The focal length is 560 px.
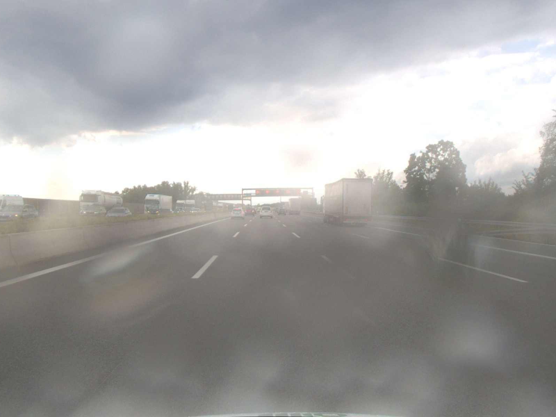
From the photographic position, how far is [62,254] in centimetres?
1744

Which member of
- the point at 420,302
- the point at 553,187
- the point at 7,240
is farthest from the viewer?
the point at 553,187

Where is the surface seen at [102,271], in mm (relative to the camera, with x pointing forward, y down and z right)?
(13365, 1446, -4198)

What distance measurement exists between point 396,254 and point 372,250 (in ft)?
5.82

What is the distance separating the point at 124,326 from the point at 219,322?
48.7 inches

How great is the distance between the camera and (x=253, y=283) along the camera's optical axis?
11347mm

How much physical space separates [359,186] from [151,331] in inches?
1611

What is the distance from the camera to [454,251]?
20.5 metres

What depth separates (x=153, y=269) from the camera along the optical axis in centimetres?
1383

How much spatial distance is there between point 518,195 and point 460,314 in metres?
41.8

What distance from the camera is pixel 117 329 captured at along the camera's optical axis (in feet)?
23.3

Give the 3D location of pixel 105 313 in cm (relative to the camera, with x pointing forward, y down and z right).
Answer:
(810, 145, -250)

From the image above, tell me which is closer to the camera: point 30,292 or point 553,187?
point 30,292

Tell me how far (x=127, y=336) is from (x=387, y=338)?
3049 millimetres

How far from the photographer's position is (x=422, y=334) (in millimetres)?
6883

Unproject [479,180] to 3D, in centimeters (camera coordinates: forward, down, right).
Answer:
(5390, -258, 1932)

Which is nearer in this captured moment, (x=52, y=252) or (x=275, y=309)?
(x=275, y=309)

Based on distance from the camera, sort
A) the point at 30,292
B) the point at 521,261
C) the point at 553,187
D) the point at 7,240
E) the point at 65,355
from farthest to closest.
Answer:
the point at 553,187
the point at 521,261
the point at 7,240
the point at 30,292
the point at 65,355

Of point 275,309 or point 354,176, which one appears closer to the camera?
point 275,309

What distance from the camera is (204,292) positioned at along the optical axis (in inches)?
401

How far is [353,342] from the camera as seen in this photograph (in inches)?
250

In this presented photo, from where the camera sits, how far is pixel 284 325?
287 inches

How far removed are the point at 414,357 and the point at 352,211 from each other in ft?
136
